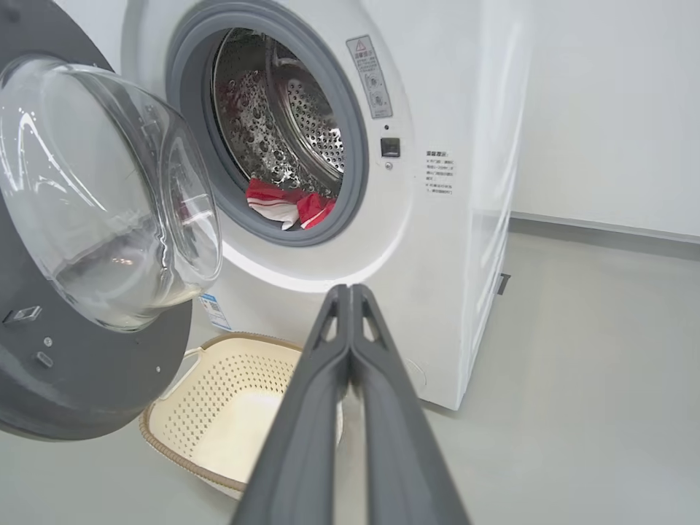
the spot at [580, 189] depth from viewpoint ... 33 inches.
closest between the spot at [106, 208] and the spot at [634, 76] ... The spot at [106, 208].
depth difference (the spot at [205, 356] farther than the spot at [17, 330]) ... 15 inches.
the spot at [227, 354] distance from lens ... 24 inches.
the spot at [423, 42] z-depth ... 11 inches.
